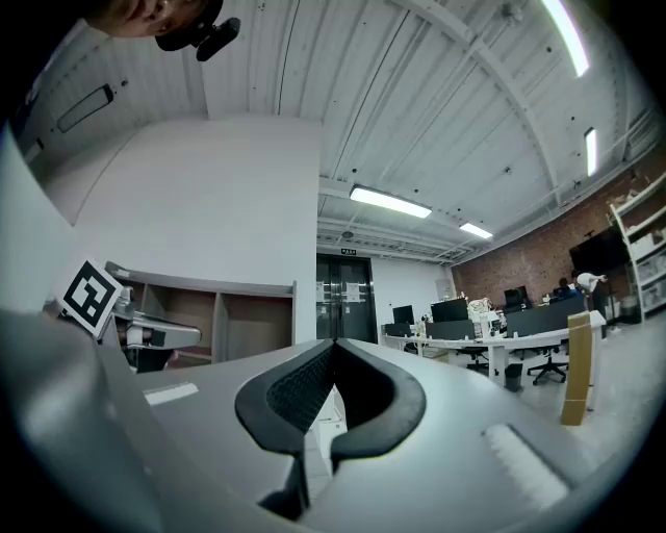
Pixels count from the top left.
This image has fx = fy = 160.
Q1. Is distance camera to the spot at pixel x=424, y=297 smaller than 2 m? Answer yes or no.
A1. no

Q2. What depth would a depth sensor at the camera report for the spot at pixel x=329, y=283 (metres)?
A2. 3.61 m

Q3. Which of the spot at pixel x=396, y=179 and the spot at pixel x=319, y=319 is at the front, depth-wise?
A3. the spot at pixel x=396, y=179

Q4. From this vantage point, how far off is the spot at pixel x=261, y=218 (metres)?
A4. 0.70 m

Q5. What's the z-distance of the spot at pixel x=334, y=127 from the camera (metres)?
A5. 1.31 m

Q6. So how far away from us is the spot at pixel x=420, y=345 in this picture (metres)?
A6. 2.22 m

Q7. what is distance between the spot at pixel x=261, y=218 and the spot at pixel x=420, y=345
Give it in metres.
A7. 2.78 m

